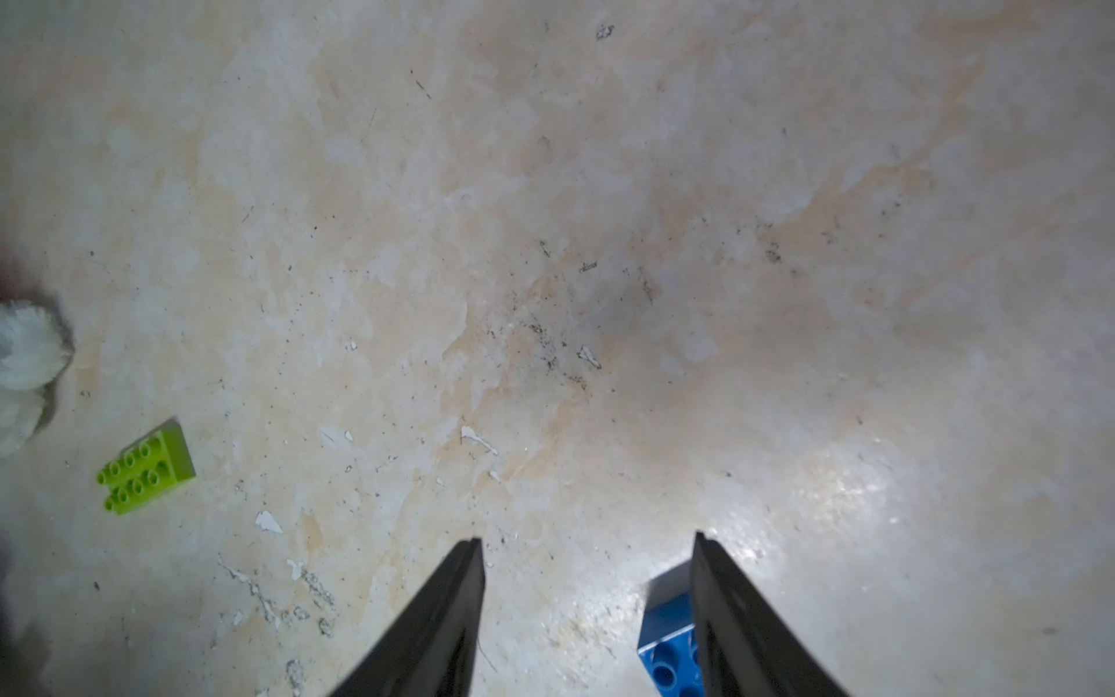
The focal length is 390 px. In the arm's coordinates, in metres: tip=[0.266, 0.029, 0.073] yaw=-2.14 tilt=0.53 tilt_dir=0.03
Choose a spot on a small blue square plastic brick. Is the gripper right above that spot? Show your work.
Small blue square plastic brick: pixel (668, 642)
Where the gripper would land: (624, 470)
Offset right in the picture ≈ 0.018 m
Offset up in the picture ≈ -0.051 m
Picture right, in the arm's axes = (cos(yaw), sin(yaw)) = (cos(-2.14), sin(-2.14)) = (-0.539, -0.842)
Picture up, in the arm's axes = (-sin(yaw), cos(yaw)) = (0.842, -0.539)
Move = offset right * picture right + offset up * picture up = 0.018 * (-0.539, -0.842) + (-0.051) * (0.842, -0.539) = (-0.053, 0.012) m
New position = tip + move = (0.266, 0.029) + (-0.053, 0.012) = (0.213, 0.041) m
Distance to move = sqrt((-0.053)^2 + 0.012^2) = 0.054 m
Lined up (within 0.02 m)? 0.054 >= 0.02, so no
